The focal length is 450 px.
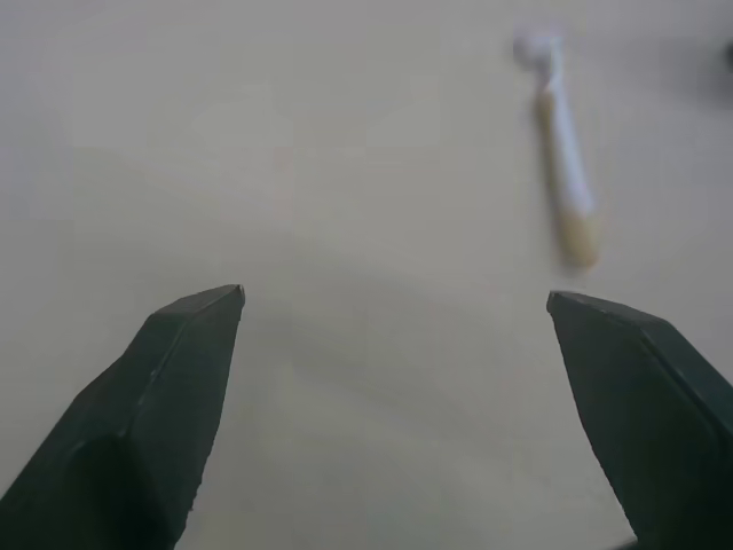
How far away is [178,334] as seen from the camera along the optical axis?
6.8cm

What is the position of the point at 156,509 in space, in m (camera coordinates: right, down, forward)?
(-0.029, 0.032, 0.062)

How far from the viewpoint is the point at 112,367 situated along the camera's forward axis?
0.063 m

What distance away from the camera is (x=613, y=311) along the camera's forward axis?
3.09 inches

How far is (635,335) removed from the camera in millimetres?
70

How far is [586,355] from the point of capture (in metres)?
0.085

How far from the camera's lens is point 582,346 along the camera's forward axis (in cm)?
8.7

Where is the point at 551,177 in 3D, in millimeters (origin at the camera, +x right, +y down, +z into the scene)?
(92, -50, 223)

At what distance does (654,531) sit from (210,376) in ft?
0.242

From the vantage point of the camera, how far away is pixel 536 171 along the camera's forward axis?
0.736ft

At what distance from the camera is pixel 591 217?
0.211 meters

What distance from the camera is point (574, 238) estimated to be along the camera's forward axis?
20.2cm

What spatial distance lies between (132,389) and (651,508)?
7.6cm

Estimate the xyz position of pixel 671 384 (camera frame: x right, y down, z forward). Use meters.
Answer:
(0.043, 0.015, 0.063)
